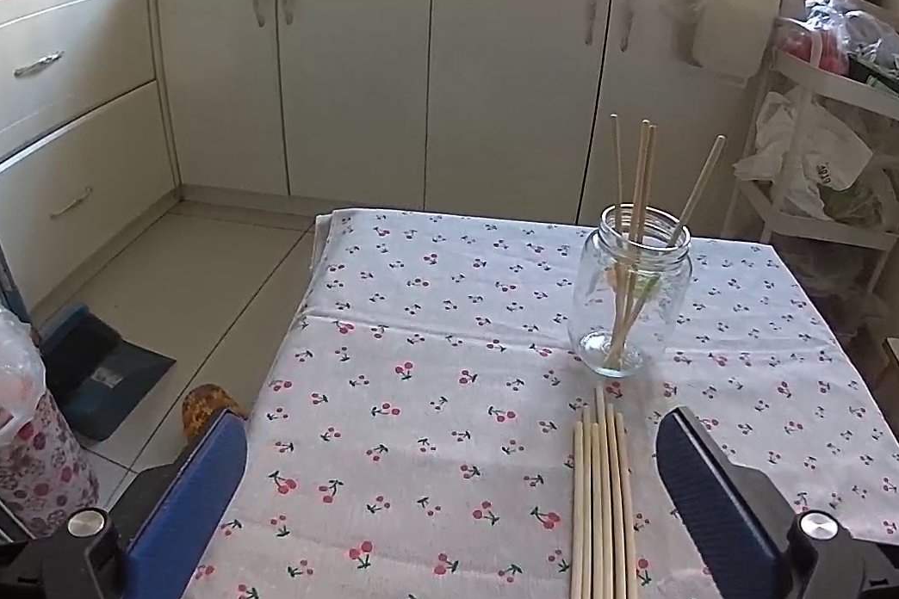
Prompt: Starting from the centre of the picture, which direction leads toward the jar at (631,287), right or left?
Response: right

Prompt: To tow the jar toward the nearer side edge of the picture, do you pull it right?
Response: yes

